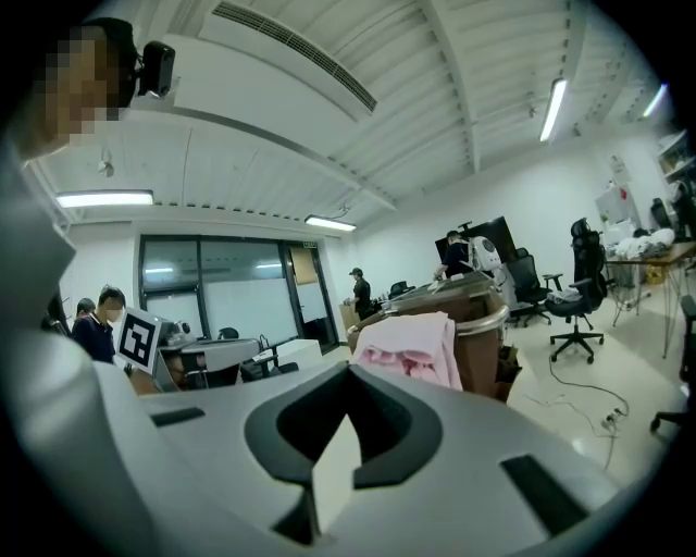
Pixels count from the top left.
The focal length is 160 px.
How far into the scene is the spot at (457, 221), counting from the camera in cm? Format: JSON
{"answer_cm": 275}
Let me know the depth of the spot at (257, 250). (Unit: cm) Format: JSON
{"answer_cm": 306}
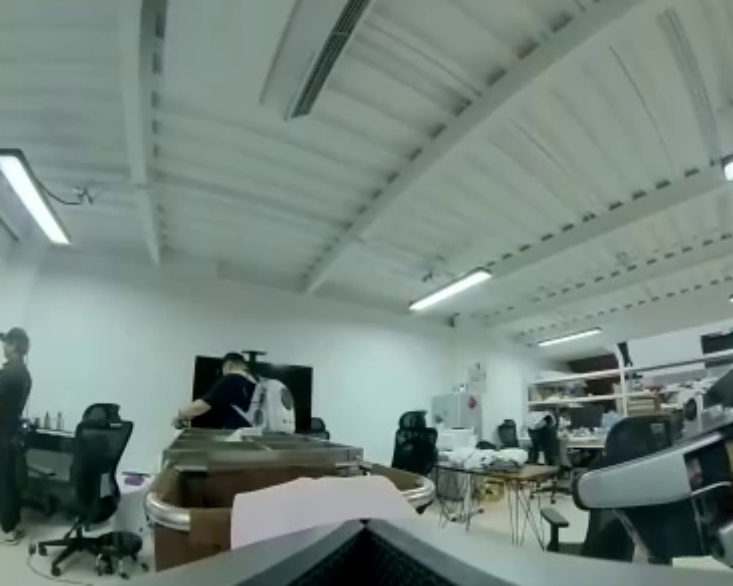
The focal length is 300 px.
How far into the scene is the spot at (436, 370), counting from the camera in cm? Format: JSON
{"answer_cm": 466}
Let me know the depth of the spot at (583, 340). (Unit: cm) Format: JSON
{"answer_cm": 487}
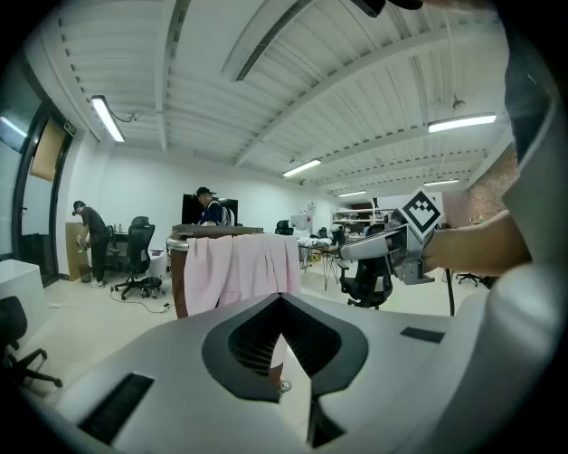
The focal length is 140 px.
How far into the scene is the spot at (391, 203), counting from the camera in cm? Format: JSON
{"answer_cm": 534}
Let me know the depth of the spot at (326, 197). (Unit: cm) Format: JSON
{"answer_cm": 598}
